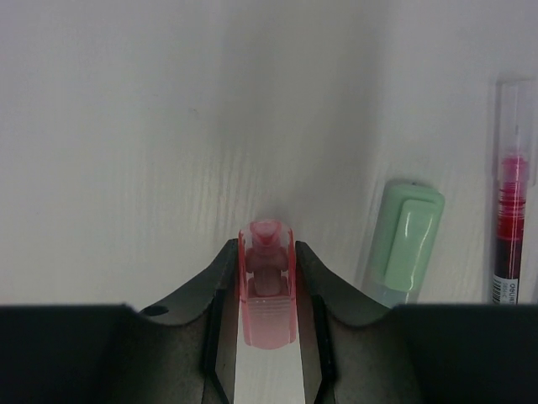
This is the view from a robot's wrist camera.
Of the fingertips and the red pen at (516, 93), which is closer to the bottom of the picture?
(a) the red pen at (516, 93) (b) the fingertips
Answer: (b) the fingertips
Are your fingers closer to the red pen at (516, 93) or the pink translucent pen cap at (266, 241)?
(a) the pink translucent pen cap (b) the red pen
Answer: (a) the pink translucent pen cap
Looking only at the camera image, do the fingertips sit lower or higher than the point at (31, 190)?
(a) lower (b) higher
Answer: (a) lower
